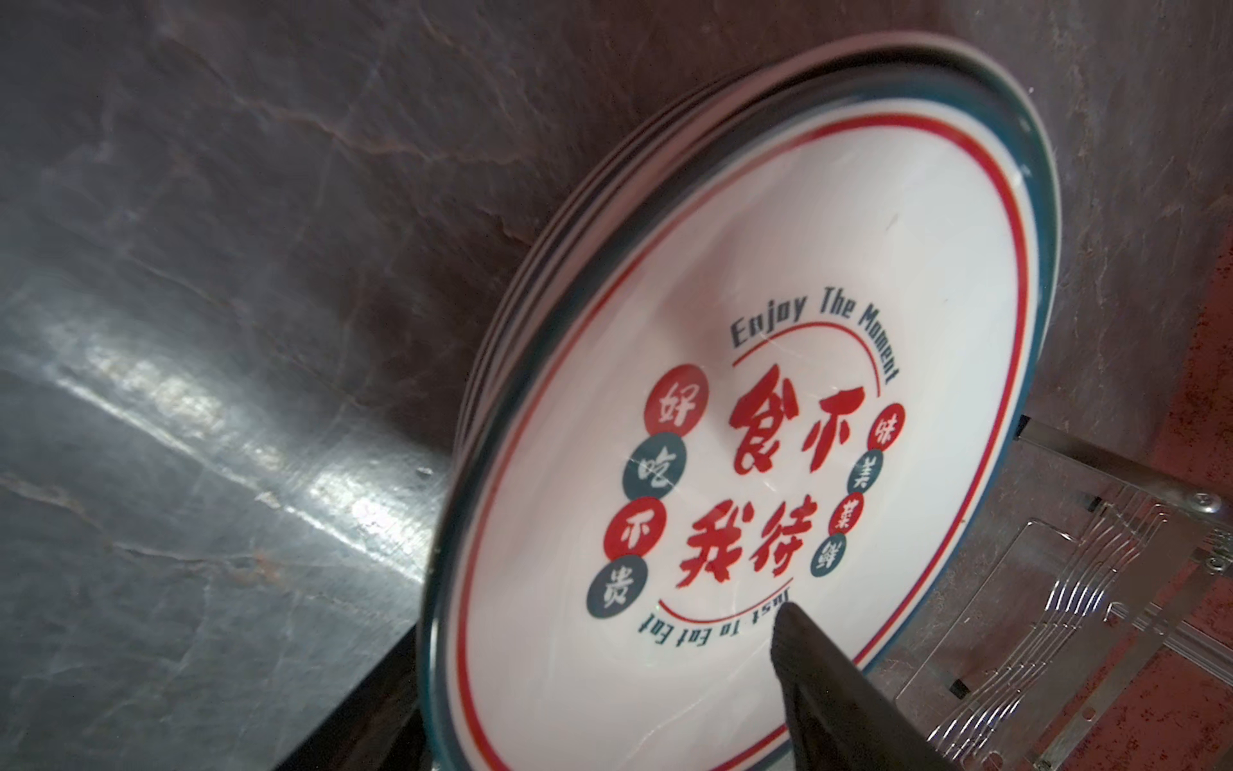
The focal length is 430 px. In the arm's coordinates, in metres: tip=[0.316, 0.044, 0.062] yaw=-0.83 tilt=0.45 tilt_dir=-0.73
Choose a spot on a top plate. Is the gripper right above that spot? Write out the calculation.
Top plate: pixel (768, 434)
Spot straight below the gripper: (597, 597)
Offset right in the image ≈ 0.061 m
Offset up in the image ≈ 0.020 m
Image right, in the arm's axes = (cos(yaw), sin(yaw)) = (cos(-0.83), sin(-0.83)) = (0.675, -0.738)
Image up, in the arm's axes = (-sin(yaw), cos(yaw)) = (0.738, 0.675)
Move = offset right * image right + offset up * image up = 0.061 * (0.675, -0.738) + 0.020 * (0.738, 0.675) = (0.056, -0.032) m
Target = tip + move = (0.316, 0.044) + (0.056, -0.032) = (0.372, 0.012) m
Distance to move = sqrt(0.056^2 + (-0.032)^2) = 0.064 m
Lined up (within 0.02 m)? 0.064 >= 0.02, so no
